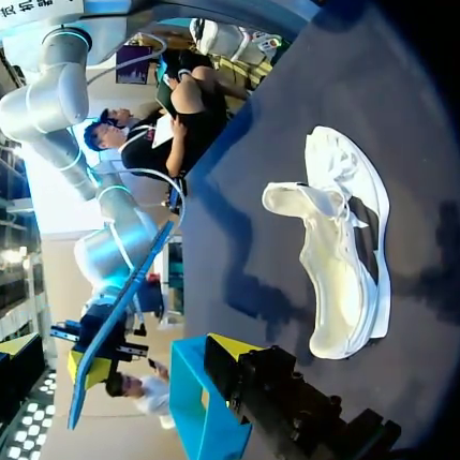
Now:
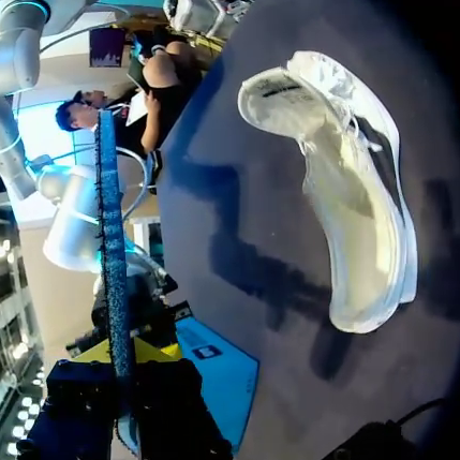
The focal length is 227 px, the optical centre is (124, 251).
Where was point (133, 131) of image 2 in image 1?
[159, 153]
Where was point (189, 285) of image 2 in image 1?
[205, 307]
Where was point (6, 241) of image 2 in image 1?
[23, 248]
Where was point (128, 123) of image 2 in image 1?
[154, 146]
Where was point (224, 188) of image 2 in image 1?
[240, 228]
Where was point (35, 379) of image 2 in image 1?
[43, 385]
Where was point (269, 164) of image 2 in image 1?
hidden
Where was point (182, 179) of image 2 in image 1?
[206, 212]
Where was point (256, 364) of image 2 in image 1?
hidden
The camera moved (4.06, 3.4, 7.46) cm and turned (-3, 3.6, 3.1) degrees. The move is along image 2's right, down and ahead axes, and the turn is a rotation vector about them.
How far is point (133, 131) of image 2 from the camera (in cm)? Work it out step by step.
Same point in image 1: (159, 153)
Lens distortion: too large to triangulate
Depth by eye ≈ 125.3 cm
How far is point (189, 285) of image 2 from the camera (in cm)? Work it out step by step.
Same point in image 1: (205, 307)
Lens distortion: too large to triangulate
Depth by eye ≈ 72.3 cm
